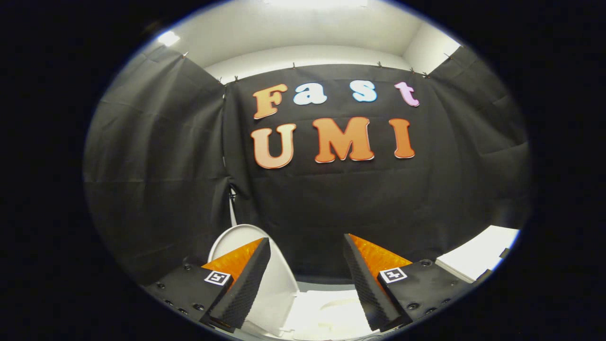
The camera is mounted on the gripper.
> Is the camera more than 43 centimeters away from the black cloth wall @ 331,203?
Yep.
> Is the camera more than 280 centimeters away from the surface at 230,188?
Nope.
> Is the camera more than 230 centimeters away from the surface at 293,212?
Nope.
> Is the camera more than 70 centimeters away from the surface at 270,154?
Yep.
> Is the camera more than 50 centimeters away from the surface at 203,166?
Yep.
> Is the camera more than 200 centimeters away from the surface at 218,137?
Nope.
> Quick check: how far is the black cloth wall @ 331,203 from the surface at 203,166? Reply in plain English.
Around 96.5 centimeters.
